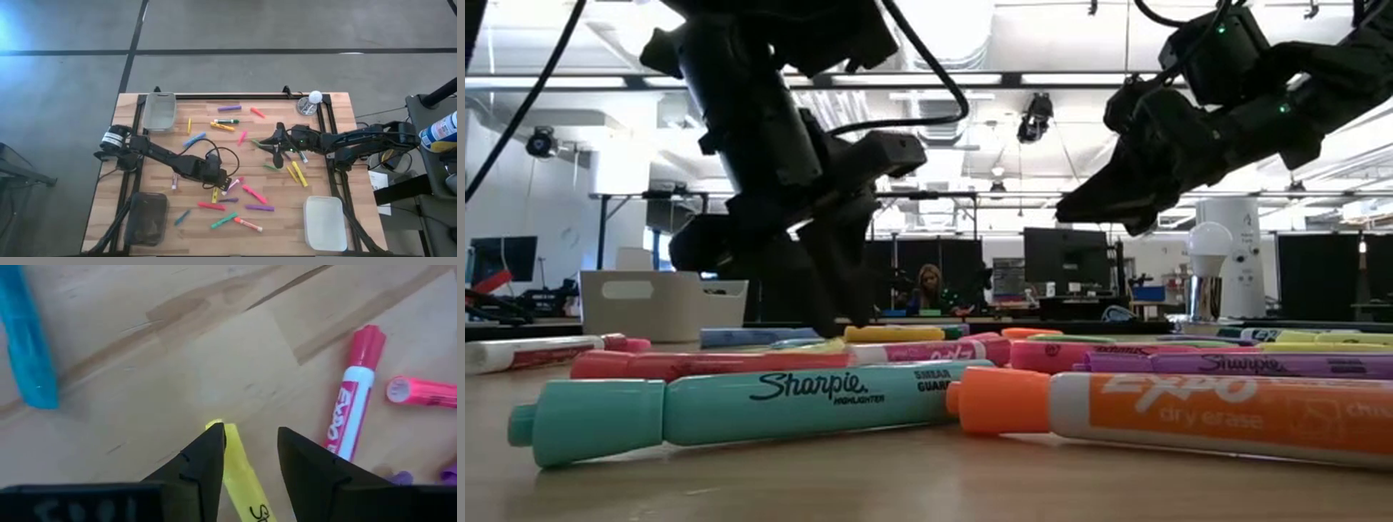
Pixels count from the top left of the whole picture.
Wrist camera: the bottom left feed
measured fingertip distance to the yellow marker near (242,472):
2 cm
